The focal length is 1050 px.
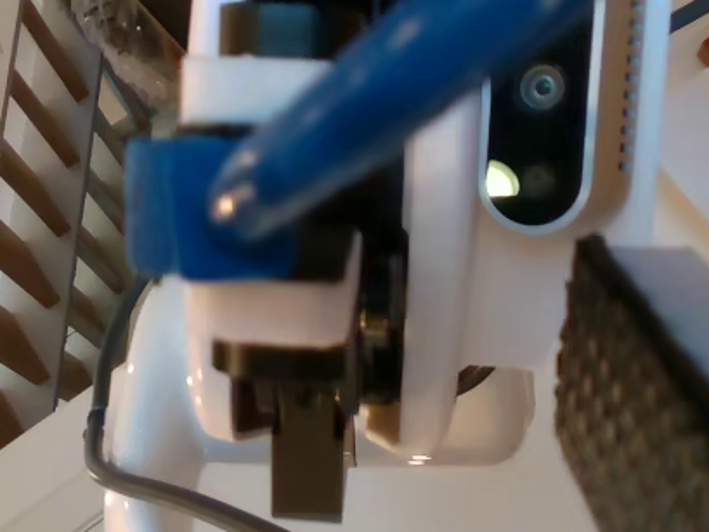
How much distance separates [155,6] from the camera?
7.943 feet

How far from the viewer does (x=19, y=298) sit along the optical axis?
2.828 metres

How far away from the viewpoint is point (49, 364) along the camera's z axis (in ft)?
9.504

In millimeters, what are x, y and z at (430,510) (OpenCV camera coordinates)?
(83, 267, 1164)

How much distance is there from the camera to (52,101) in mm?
3071

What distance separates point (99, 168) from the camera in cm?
322.1

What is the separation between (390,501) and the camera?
1173 mm

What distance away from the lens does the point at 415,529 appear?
1.158 meters

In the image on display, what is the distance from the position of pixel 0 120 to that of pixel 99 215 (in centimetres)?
59.3

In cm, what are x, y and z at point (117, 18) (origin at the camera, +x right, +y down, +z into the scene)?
(-56.6, -59.1, 249.6)

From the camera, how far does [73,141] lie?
311.6 cm
